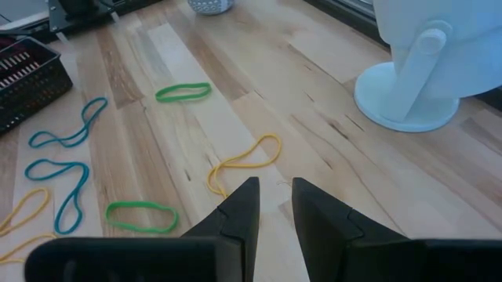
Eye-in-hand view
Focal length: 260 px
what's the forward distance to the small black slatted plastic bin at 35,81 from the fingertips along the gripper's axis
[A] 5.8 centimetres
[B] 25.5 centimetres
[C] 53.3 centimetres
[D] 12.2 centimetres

B

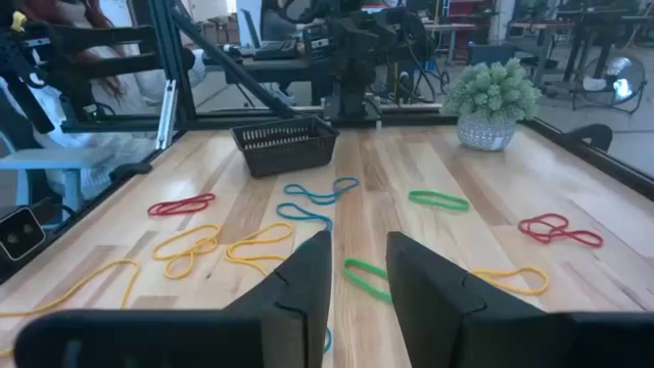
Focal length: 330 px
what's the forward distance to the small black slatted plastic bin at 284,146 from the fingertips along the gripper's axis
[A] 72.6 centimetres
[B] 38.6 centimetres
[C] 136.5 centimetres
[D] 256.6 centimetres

B

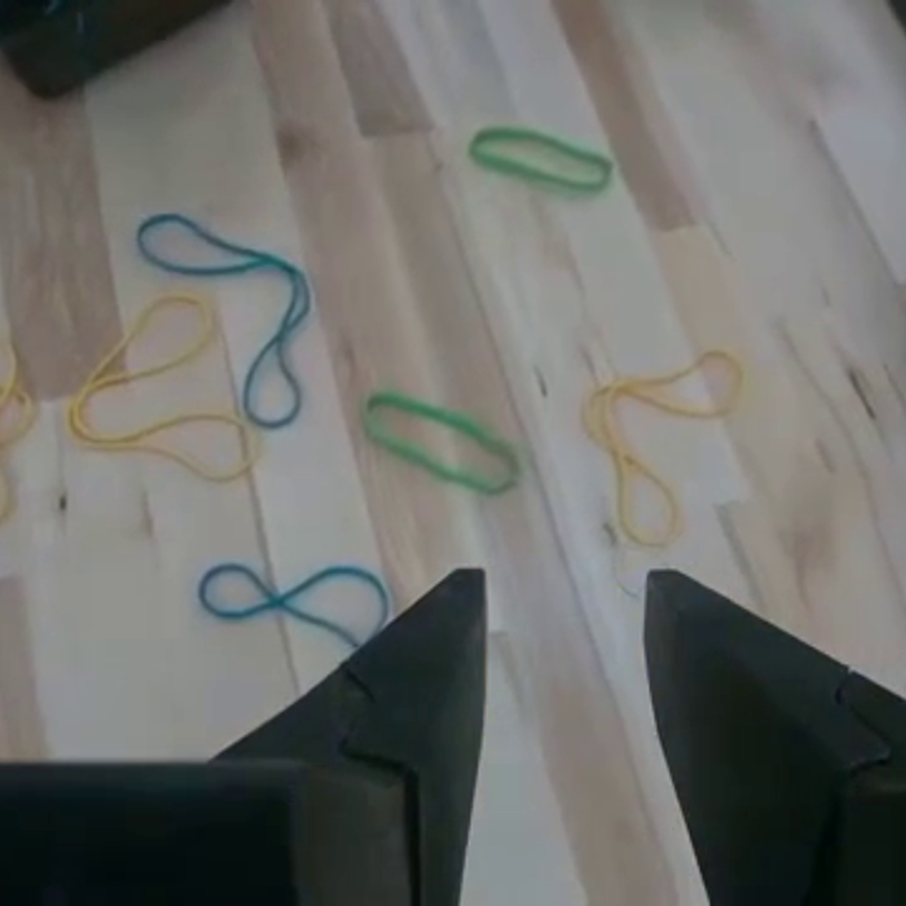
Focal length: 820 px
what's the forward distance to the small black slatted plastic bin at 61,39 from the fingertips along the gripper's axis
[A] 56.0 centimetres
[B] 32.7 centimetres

B

